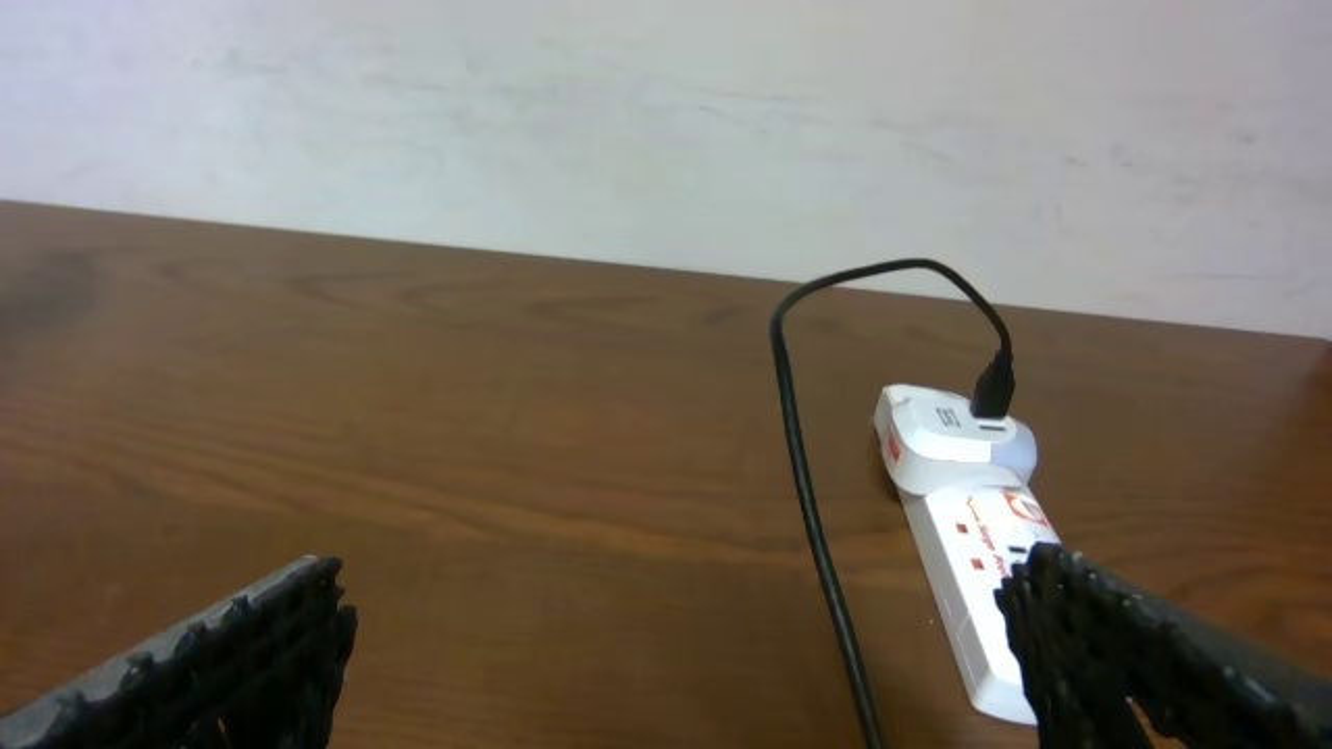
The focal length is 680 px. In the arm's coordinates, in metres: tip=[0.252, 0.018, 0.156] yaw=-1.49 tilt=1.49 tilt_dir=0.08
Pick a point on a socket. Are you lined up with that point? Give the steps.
Socket: at (979, 583)
Spot straight below the gripper: below the image
Error right in the image ~ 0.145 m
Error up in the image ~ 0.144 m
Image right, in the arm's axes = (cos(yaw), sin(yaw)) = (cos(-1.49), sin(-1.49)) = (0.081, -0.997)
Image up, in the arm's axes = (-sin(yaw), cos(yaw)) = (0.997, 0.081)
Move = error right * image right + error up * image up = 0.145 * (0.081, -0.997) + 0.144 * (0.997, 0.081) = (0.155, -0.133) m
New position = tip + move = (0.252, 0.018) + (0.155, -0.133) = (0.407, -0.115) m
Length of the move = sqrt(0.155**2 + (-0.133)**2) = 0.204 m
Lined up (within 0.02 m)? 0.204 >= 0.02, so no
